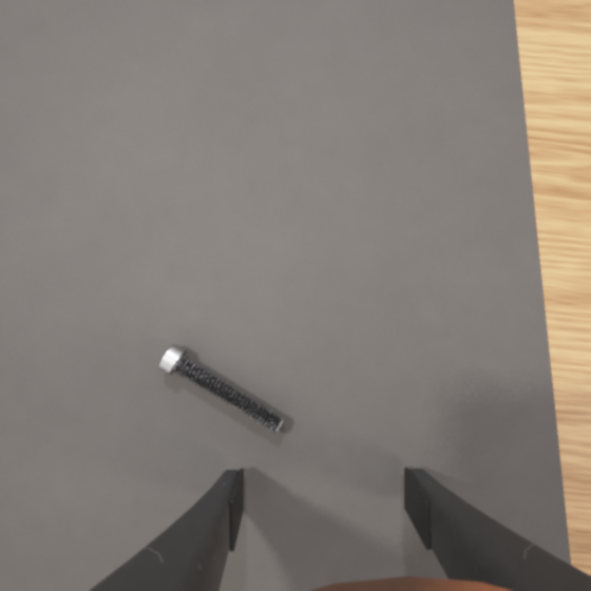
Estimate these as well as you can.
From where this photo was taken, how far away is the bolt at (215, 385), in centimeters? Digits only.
12.9
Depth of pixel (251, 442) from the viewer, in centimeters? Digits only.
13.5
How far away does pixel (56, 222) sit from the point where this was shot, in centimeters? Digits only.
13.7
I'd like to know the distance between pixel (121, 313) and the bolt at (215, 385). Use centimeters. Digits only.
4.1
At what distance from the camera does pixel (254, 119) appear, in centimeters? Digits only.
13.6
How far away does pixel (264, 343) sit from the point where this was shot, in centimeters? Digits only.
13.5
